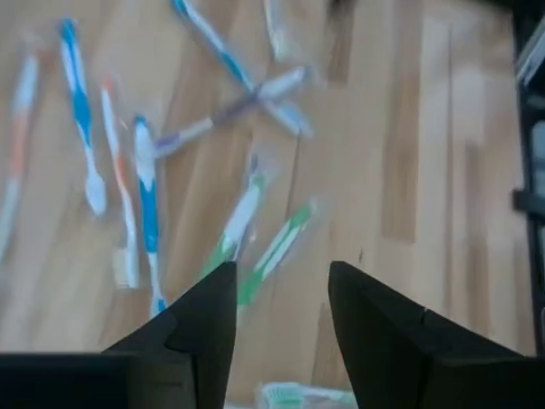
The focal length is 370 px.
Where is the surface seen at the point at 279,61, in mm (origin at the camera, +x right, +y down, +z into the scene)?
(7, -146, 378)

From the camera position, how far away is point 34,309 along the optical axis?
0.810ft

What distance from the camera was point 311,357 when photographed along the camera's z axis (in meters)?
0.30

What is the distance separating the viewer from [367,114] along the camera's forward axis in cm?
39.2

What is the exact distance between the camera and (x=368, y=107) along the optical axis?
1.297 ft

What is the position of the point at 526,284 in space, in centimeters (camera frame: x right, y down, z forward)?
(26.3, 8.3, 38.9)

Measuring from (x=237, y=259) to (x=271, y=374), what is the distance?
9.3 centimetres

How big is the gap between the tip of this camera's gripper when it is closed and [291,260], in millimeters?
209

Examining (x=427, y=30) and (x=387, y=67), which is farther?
(x=427, y=30)

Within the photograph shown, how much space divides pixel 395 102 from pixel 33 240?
37.1cm

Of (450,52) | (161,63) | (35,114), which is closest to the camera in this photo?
(35,114)

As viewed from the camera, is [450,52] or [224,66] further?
[450,52]

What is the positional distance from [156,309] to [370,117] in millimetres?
283

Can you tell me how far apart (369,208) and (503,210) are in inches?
6.60

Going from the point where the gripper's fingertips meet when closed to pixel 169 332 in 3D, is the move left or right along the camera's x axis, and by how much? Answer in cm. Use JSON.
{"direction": "left", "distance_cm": 2.3}

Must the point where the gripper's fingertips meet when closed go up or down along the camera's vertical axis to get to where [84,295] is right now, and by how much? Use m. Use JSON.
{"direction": "down", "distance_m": 0.046}

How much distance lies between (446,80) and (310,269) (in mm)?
296

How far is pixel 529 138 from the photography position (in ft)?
1.51

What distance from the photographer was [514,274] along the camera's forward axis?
389mm

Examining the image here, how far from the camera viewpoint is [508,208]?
41.3 cm

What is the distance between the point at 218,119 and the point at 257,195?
80 millimetres

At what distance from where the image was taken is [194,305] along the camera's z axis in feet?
0.24

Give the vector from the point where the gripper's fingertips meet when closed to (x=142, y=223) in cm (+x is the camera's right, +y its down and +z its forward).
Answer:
(-10.8, -0.5, 17.5)

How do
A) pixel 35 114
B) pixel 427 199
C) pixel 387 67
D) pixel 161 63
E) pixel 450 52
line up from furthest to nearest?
1. pixel 450 52
2. pixel 387 67
3. pixel 427 199
4. pixel 161 63
5. pixel 35 114

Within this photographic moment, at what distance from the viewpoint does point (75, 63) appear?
1.006 feet

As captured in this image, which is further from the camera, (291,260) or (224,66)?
(224,66)

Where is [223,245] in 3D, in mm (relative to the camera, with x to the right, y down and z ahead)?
(-40, 34, 296)
